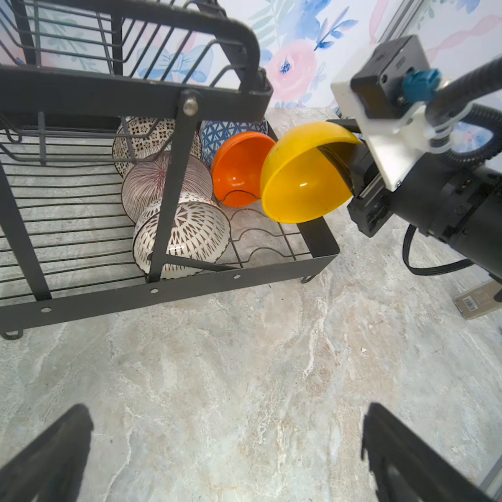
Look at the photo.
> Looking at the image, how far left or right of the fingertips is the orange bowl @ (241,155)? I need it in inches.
Right 1.0 inches.
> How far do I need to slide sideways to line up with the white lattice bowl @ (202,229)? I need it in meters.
Left 0.029 meters.
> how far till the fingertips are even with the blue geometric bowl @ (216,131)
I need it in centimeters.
About 37.9 centimeters.
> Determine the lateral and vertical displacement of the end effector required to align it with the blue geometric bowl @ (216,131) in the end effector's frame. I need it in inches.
Left 0.5 inches and up 2.2 inches.
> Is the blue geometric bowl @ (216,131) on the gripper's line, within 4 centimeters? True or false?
False.
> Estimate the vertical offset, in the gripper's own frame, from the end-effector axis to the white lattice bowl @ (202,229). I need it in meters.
Down 0.046 meters.
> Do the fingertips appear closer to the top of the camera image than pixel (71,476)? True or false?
True.
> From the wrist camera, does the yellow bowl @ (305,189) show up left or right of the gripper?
Right.
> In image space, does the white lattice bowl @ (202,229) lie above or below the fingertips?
Above.
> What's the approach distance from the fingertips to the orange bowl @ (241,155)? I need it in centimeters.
About 37.4 centimeters.
